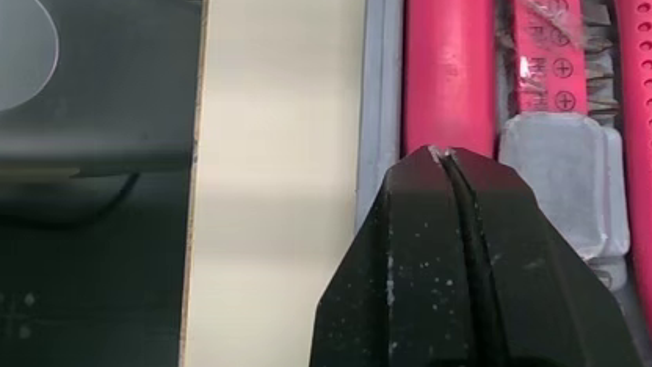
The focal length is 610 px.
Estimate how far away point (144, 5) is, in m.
0.28
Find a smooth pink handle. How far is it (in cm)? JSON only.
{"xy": [450, 29], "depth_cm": 13.6}
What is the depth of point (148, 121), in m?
0.27
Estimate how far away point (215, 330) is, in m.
0.14
